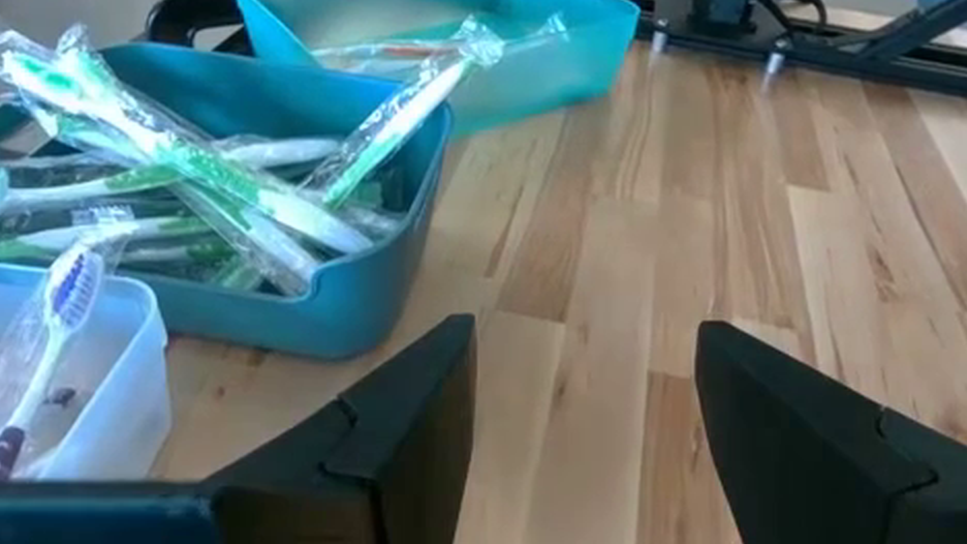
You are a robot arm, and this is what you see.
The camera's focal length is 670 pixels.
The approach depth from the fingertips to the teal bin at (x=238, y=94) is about 27.9 cm.
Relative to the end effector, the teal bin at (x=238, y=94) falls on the left.
